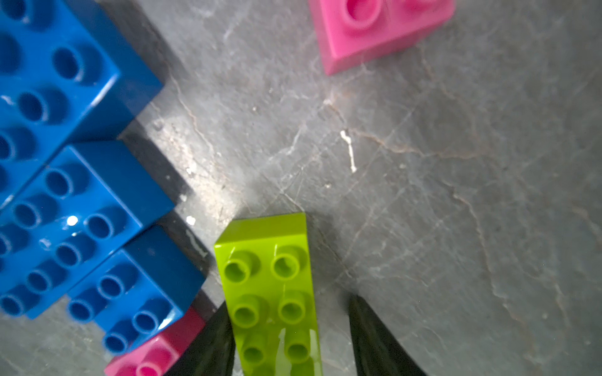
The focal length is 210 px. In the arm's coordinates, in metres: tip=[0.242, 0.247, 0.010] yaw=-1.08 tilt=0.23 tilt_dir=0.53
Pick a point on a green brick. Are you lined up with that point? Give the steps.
Green brick: at (262, 255)
Where the gripper would land: (297, 308)
Gap right in the image ~ -0.013 m
Gap up in the image ~ 0.034 m
Image right, in the arm's axes = (cos(yaw), sin(yaw)) = (cos(-1.08), sin(-1.08)) = (0.471, -0.882)
Image up, in the arm's axes = (-sin(yaw), cos(yaw)) = (0.882, 0.471)
Move = gap right * image right + gap up * image up = -0.013 * (0.471, -0.882) + 0.034 * (0.882, 0.471) = (0.024, 0.027) m
New position = tip + move = (0.242, 0.247) + (0.024, 0.027) = (0.266, 0.274) m
Length of the move = sqrt(0.024**2 + 0.027**2) = 0.036 m
Lined up (within 0.02 m)? 0.036 >= 0.02, so no
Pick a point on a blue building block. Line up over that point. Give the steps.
Blue building block: at (92, 200)
Where the gripper would land: (297, 308)
Gap right in the image ~ -0.067 m
Gap up in the image ~ 0.051 m
Image right, in the arm's axes = (cos(yaw), sin(yaw)) = (cos(-1.08), sin(-1.08)) = (0.471, -0.882)
Image up, in the arm's axes = (-sin(yaw), cos(yaw)) = (0.882, 0.471)
Move = gap right * image right + gap up * image up = -0.067 * (0.471, -0.882) + 0.051 * (0.882, 0.471) = (0.013, 0.083) m
New position = tip + move = (0.242, 0.247) + (0.013, 0.083) = (0.255, 0.330) m
Length of the move = sqrt(0.013**2 + 0.083**2) = 0.084 m
Lined up before the move (within 0.02 m)? 0.084 >= 0.02, so no
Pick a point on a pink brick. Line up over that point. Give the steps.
Pink brick: at (362, 29)
Where the gripper would land: (297, 308)
Gap right in the image ~ 0.016 m
Gap up in the image ~ 0.095 m
Image right, in the arm's axes = (cos(yaw), sin(yaw)) = (cos(-1.08), sin(-1.08)) = (0.471, -0.882)
Image up, in the arm's axes = (-sin(yaw), cos(yaw)) = (0.882, 0.471)
Move = gap right * image right + gap up * image up = 0.016 * (0.471, -0.882) + 0.095 * (0.882, 0.471) = (0.091, 0.031) m
New position = tip + move = (0.242, 0.247) + (0.091, 0.031) = (0.333, 0.278) m
Length of the move = sqrt(0.091**2 + 0.031**2) = 0.096 m
Lined up before the move (within 0.02 m)? 0.096 >= 0.02, so no
